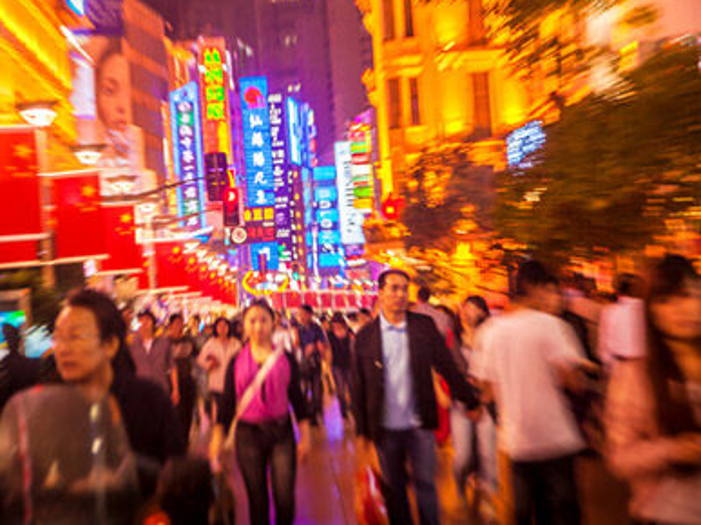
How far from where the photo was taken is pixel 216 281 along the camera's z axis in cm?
4329

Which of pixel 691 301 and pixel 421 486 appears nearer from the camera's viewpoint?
pixel 691 301

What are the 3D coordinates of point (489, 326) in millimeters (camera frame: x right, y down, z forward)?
(913, 427, 4588)

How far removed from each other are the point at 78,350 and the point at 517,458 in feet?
9.18

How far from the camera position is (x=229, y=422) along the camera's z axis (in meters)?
5.36

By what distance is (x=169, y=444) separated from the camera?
2.92m

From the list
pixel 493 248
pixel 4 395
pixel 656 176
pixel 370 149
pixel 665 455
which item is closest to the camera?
pixel 665 455

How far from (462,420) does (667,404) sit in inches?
157

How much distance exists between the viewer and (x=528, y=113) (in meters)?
4.34

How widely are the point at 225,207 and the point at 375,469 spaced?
16.0 meters

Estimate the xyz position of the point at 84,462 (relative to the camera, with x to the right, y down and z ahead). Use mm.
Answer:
(-989, 743, 2417)

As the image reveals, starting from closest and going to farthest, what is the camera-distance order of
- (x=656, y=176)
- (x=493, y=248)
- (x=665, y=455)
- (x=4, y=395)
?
(x=665, y=455), (x=656, y=176), (x=493, y=248), (x=4, y=395)

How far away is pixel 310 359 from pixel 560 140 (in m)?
8.97

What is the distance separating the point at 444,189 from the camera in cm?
624

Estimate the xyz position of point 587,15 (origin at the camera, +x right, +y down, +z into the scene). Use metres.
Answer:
(1.24, -1.31, 3.69)

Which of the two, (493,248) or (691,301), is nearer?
(691,301)

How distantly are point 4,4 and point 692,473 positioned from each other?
25.8m

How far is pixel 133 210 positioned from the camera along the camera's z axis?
17.0m

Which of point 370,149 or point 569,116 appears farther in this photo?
point 370,149

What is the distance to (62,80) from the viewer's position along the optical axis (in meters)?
29.5

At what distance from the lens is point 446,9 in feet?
16.7

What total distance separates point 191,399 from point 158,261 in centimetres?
1634

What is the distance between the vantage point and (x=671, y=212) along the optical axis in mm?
3669
